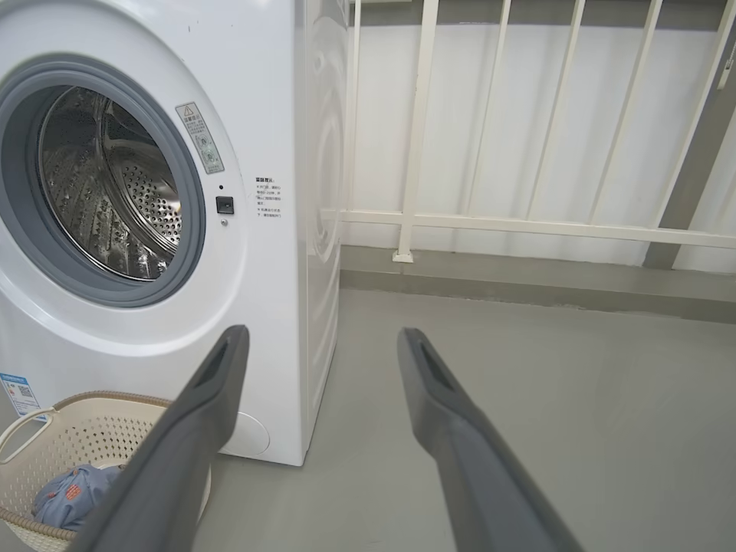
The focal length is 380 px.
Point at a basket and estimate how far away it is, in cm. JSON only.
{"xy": [74, 437], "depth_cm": 60.2}
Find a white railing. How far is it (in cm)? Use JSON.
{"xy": [550, 221], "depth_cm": 117.3}
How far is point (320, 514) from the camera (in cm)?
55.4
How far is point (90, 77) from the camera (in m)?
0.417
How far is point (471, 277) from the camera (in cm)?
116.4
